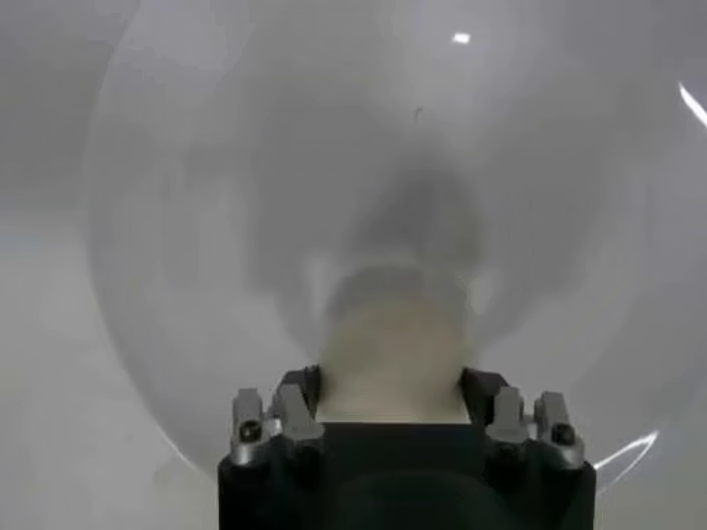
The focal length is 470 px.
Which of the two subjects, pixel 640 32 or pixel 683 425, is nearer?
pixel 640 32

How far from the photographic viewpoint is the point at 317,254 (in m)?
0.241

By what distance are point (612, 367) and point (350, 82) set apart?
20.7cm

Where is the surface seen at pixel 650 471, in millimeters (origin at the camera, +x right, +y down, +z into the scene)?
(171, 119, 264)

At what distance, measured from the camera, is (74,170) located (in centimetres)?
23.4

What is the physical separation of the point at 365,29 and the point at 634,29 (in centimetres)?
13.6

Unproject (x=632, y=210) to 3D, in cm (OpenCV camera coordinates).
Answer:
(15.0, -2.9, 24.7)

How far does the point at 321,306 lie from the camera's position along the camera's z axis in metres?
0.244

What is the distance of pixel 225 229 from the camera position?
237 mm

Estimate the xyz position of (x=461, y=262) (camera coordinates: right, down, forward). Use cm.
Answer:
(5.7, -0.1, 24.6)

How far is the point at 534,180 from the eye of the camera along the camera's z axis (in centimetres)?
24.3

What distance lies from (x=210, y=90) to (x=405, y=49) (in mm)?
97

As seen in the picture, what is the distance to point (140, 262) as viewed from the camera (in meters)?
0.233

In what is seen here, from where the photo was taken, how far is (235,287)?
0.240m

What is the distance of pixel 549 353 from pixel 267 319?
152 millimetres

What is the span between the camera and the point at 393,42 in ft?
0.760

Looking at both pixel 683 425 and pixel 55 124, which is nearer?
pixel 55 124

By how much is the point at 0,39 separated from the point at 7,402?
0.177 metres

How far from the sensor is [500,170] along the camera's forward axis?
9.52 inches

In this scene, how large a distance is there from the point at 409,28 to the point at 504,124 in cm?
6.7
